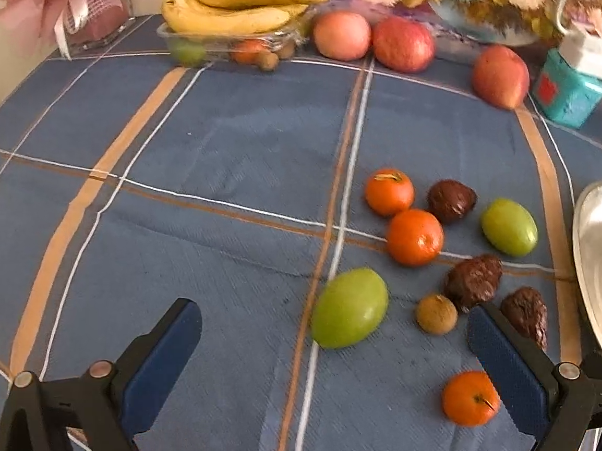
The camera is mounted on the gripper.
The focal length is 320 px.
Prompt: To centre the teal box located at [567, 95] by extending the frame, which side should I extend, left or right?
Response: right

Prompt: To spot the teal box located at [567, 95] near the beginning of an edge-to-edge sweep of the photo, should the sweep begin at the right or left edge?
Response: right

